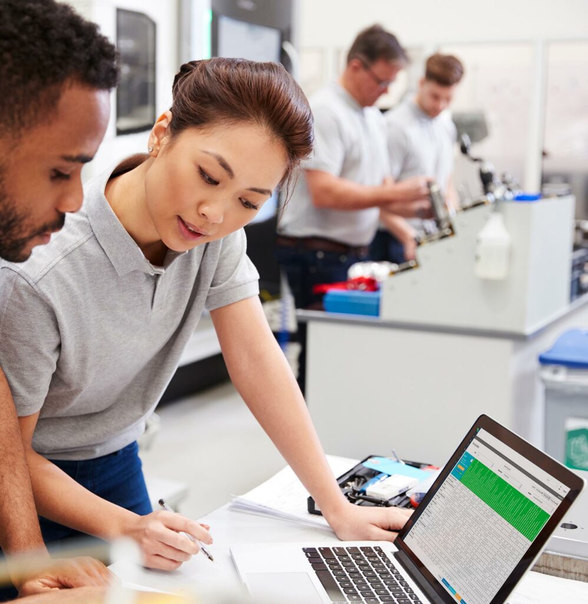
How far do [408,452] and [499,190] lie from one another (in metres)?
0.89

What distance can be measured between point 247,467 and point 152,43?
5.81 ft

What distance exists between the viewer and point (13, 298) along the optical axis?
3.58 ft

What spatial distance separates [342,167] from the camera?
326 centimetres

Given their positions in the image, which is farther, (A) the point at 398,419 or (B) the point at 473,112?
(B) the point at 473,112

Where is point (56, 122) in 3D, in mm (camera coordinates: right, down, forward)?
(-230, -174, 768)

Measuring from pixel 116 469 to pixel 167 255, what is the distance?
0.43 meters

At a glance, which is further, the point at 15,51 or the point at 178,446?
the point at 178,446

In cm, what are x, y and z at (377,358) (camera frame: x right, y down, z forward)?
(27, 19, 261)

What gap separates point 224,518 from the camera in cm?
129

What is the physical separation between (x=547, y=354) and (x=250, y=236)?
2.00 m

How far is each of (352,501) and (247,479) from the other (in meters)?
1.80

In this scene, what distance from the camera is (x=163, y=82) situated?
3309 millimetres

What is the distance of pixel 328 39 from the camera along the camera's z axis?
235 inches

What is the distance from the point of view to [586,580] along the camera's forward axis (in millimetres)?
1111

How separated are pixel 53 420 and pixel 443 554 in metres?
0.65

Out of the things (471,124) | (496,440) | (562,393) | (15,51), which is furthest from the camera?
(471,124)

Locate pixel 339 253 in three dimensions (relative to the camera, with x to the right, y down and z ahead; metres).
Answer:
(0.19, -0.20, 3.30)

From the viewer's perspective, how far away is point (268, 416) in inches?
52.5

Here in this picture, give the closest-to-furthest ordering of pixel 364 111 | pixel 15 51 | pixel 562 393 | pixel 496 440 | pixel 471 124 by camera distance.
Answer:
pixel 15 51 < pixel 496 440 < pixel 562 393 < pixel 364 111 < pixel 471 124

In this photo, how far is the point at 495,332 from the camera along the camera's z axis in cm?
246

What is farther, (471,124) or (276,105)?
(471,124)

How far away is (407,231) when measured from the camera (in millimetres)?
3631
